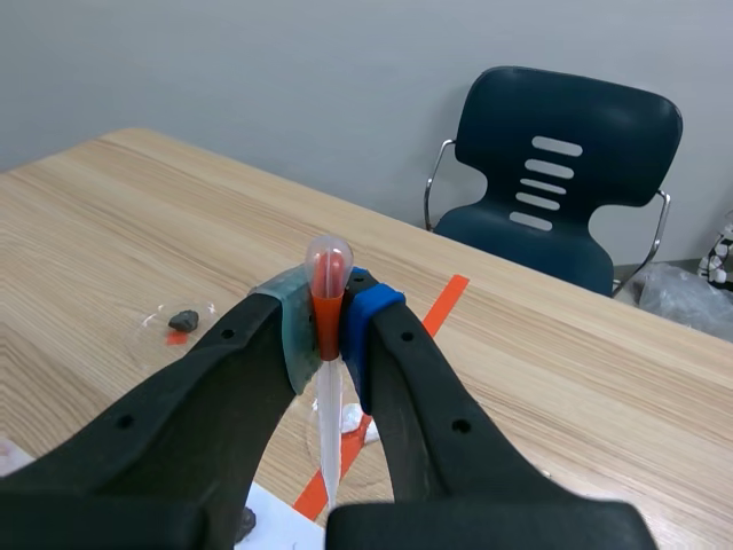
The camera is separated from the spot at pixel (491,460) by 59 millimeters.
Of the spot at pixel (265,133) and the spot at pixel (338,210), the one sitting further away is the spot at pixel (265,133).
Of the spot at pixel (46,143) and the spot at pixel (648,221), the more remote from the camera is the spot at pixel (648,221).
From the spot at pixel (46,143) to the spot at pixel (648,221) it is 1738 millimeters.
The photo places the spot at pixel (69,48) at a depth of 934 millimeters.
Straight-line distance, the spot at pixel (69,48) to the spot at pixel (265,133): 433 millimeters.
